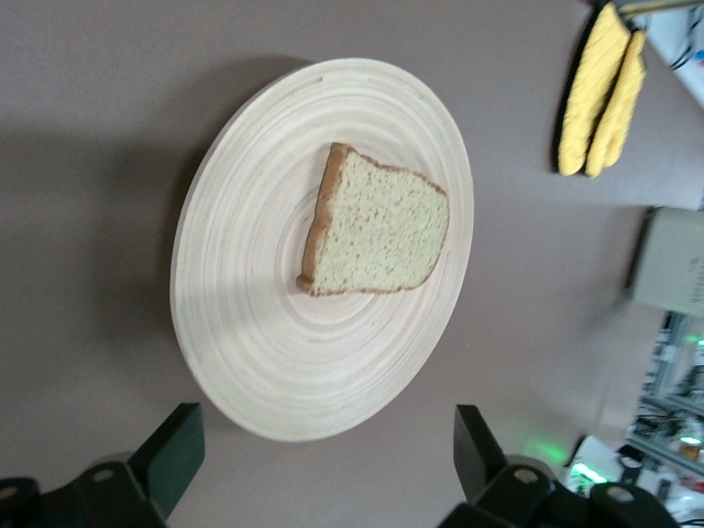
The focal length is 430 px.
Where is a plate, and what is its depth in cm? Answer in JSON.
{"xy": [275, 363], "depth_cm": 33.2}
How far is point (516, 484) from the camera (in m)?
0.10
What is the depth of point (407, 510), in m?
0.58
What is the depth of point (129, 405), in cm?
28.2
